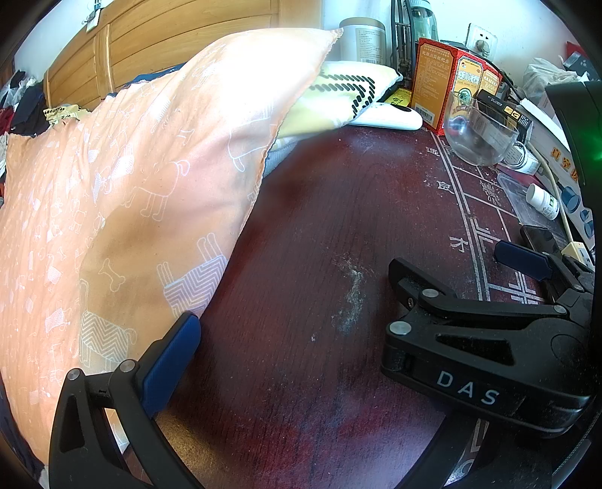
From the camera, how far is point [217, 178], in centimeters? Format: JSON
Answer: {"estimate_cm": 12.6}
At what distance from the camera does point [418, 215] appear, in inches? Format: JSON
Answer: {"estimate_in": 6.8}
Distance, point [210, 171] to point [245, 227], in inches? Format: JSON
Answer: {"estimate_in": 2.1}
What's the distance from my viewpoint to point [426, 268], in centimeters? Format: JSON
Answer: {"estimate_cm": 14.3}
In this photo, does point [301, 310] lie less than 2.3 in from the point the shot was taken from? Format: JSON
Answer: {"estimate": false}
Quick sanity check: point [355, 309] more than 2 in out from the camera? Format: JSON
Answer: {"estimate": true}
